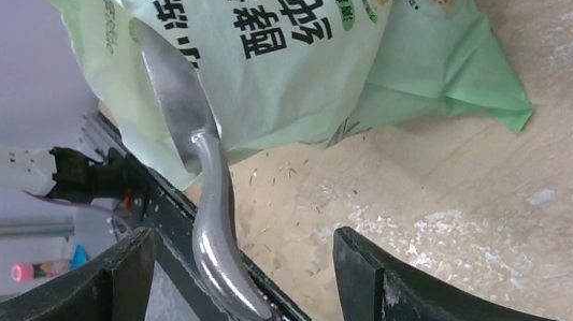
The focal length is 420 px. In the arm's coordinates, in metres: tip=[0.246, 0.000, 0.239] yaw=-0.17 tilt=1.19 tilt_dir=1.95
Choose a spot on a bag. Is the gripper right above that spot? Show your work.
Bag: pixel (324, 34)
Where the gripper would land: (509, 217)
Offset right in the image ≈ -0.024 m
Offset up in the image ≈ 0.097 m
Image right, in the arm's axes = (cos(yaw), sin(yaw)) = (cos(-0.17), sin(-0.17)) = (0.986, -0.169)
Image up, in the arm's axes = (-sin(yaw), cos(yaw)) = (0.169, 0.986)
Move = offset right × image right + offset up × image up = -0.024 × (0.986, -0.169) + 0.097 × (0.169, 0.986) = (-0.007, 0.100) m
New position = tip + move = (0.246, 0.000) + (-0.007, 0.100) = (0.239, 0.100) m
Distance to move = √((-0.007)² + 0.100²) = 0.100 m
Lined up (within 0.02 m)? 0.100 ≥ 0.02, so no
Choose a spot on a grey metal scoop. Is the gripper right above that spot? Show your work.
Grey metal scoop: pixel (181, 96)
Where the gripper would land: (509, 217)
Offset right in the image ≈ -0.047 m
Offset up in the image ≈ 0.060 m
Image right, in the arm's axes = (cos(yaw), sin(yaw)) = (cos(-0.17), sin(-0.17)) = (0.986, -0.169)
Image up, in the arm's axes = (-sin(yaw), cos(yaw)) = (0.169, 0.986)
Move = offset right × image right + offset up × image up = -0.047 × (0.986, -0.169) + 0.060 × (0.169, 0.986) = (-0.036, 0.067) m
New position = tip + move = (0.246, 0.000) + (-0.036, 0.067) = (0.210, 0.067) m
Distance to move = √((-0.036)² + 0.067²) = 0.076 m
Lined up (within 0.02 m)? 0.076 ≥ 0.02, so no
